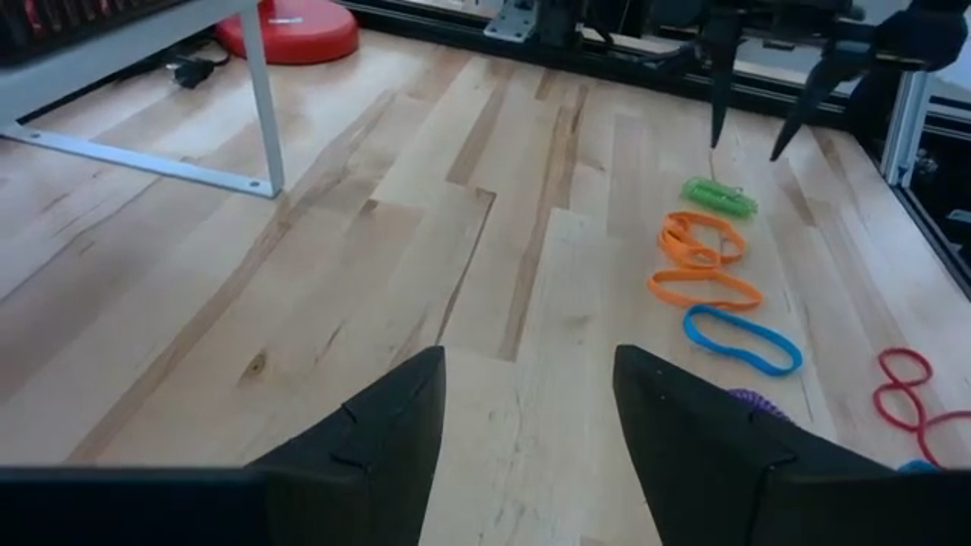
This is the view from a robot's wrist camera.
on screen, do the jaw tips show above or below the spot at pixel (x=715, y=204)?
below
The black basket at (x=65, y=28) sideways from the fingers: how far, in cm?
16.0 left
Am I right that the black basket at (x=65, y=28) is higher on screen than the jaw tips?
yes
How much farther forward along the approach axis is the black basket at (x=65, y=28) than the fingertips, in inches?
3.7
